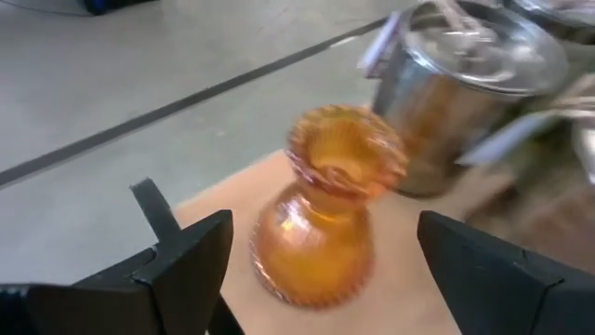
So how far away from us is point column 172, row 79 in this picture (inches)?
About 63.3 inches.
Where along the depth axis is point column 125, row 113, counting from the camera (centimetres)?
Point column 125, row 113 sits about 144.0 centimetres away.
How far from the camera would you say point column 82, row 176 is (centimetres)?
121.1 centimetres.
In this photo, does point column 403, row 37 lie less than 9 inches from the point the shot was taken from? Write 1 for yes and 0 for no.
1
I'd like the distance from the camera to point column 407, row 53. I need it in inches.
The depth is 5.5 inches.
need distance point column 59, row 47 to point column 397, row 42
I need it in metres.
~2.153 metres
